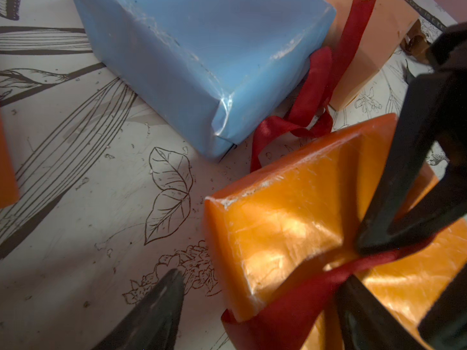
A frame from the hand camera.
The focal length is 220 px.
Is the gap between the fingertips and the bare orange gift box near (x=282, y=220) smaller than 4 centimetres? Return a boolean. True
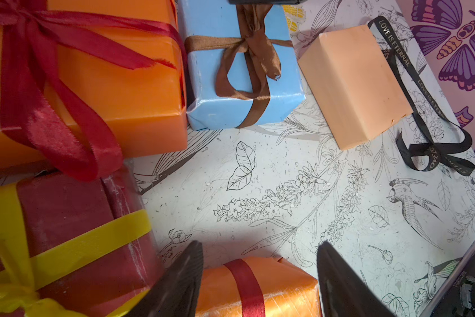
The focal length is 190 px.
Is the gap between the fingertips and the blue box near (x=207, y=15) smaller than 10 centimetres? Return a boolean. False
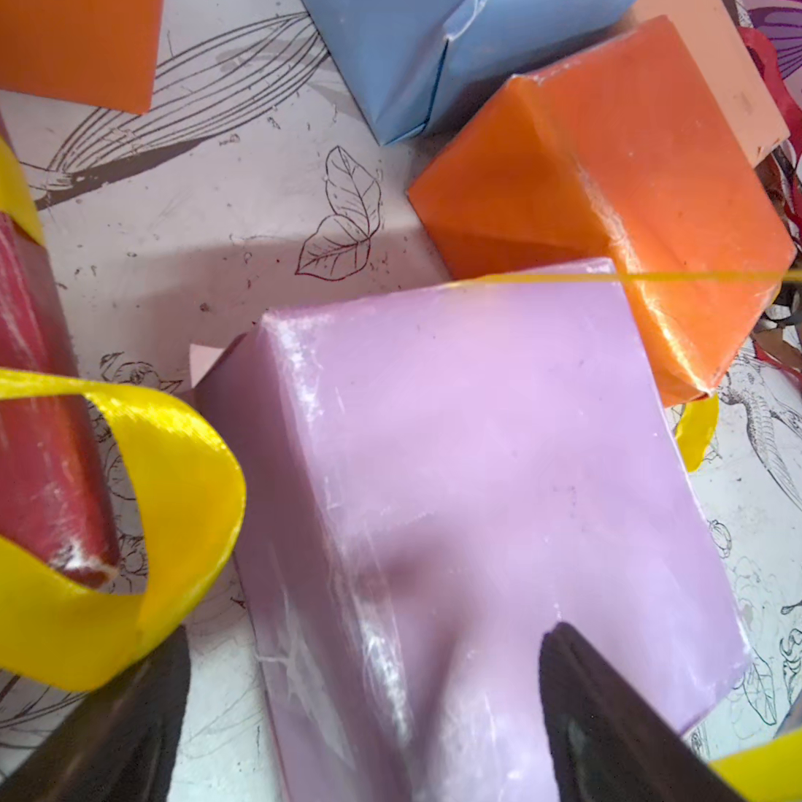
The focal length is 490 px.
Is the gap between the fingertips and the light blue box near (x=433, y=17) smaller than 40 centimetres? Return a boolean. True
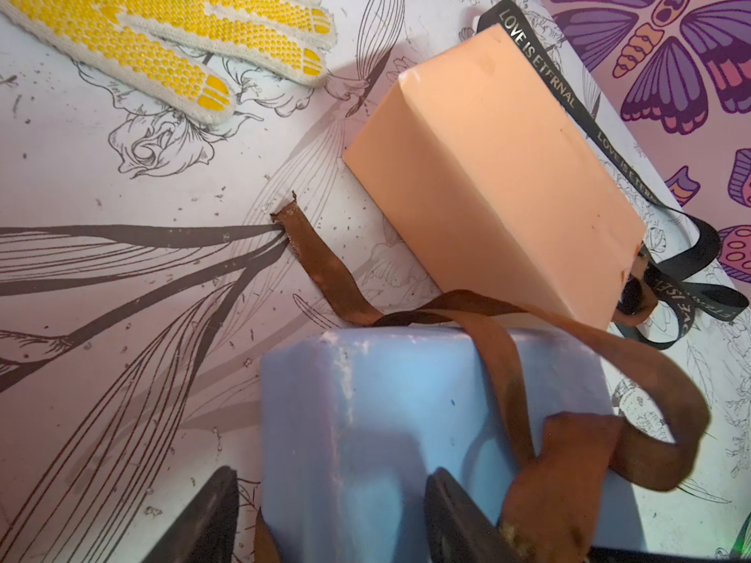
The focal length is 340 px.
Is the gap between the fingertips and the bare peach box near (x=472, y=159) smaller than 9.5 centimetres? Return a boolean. False
